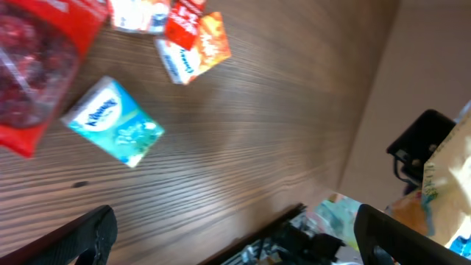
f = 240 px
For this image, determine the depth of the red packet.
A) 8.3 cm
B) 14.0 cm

B)

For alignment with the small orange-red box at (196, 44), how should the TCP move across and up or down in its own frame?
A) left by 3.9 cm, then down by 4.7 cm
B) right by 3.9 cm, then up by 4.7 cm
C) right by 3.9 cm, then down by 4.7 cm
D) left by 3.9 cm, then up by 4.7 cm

D)

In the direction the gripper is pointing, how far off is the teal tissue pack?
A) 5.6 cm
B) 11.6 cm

B)

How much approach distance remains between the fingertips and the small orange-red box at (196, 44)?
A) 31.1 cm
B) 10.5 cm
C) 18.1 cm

C)

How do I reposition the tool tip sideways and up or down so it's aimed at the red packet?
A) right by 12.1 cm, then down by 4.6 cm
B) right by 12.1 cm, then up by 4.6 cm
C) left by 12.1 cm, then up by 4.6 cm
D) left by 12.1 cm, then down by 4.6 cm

C)

